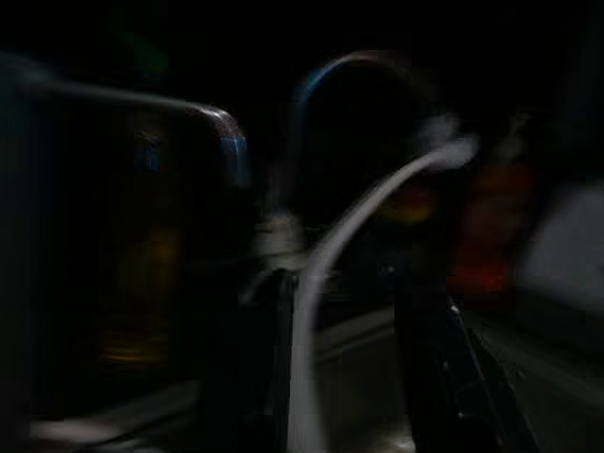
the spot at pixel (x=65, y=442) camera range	11.9in
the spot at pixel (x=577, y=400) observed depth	19.0in
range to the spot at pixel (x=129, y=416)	13.3in
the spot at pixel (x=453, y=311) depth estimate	3.3in
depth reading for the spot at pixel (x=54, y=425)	12.3in
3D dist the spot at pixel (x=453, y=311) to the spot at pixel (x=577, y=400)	20.5in
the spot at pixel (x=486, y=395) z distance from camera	2.6in
